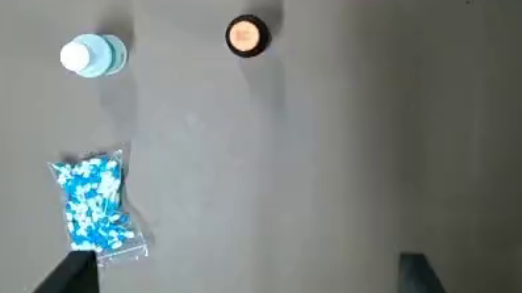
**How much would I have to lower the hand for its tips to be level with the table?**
452 millimetres.

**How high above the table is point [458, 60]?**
0 millimetres.

